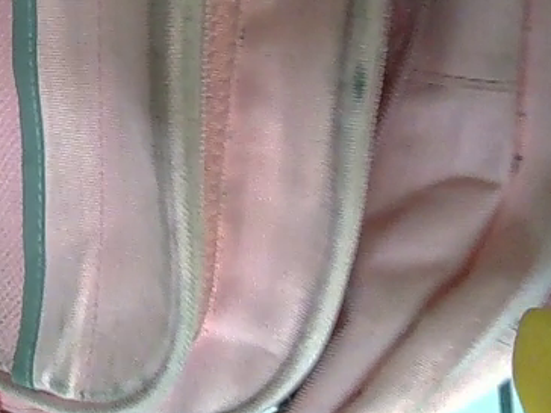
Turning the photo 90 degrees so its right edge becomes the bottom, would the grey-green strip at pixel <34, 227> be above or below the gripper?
above
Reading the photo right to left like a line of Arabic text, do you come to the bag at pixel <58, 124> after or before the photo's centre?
after
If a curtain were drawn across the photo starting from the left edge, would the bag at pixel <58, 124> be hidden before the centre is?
yes
